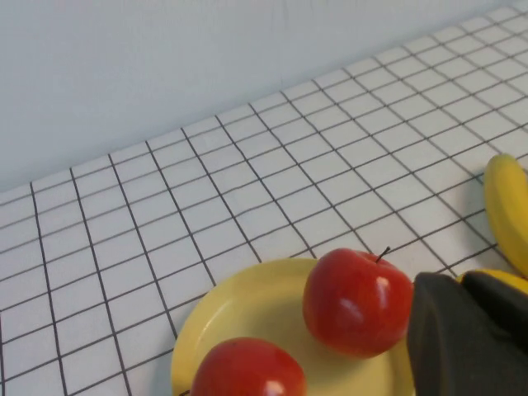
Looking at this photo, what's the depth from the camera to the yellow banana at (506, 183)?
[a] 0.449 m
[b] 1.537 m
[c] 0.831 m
[a] 0.449 m
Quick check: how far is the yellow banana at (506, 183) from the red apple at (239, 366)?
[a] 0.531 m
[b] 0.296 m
[b] 0.296 m
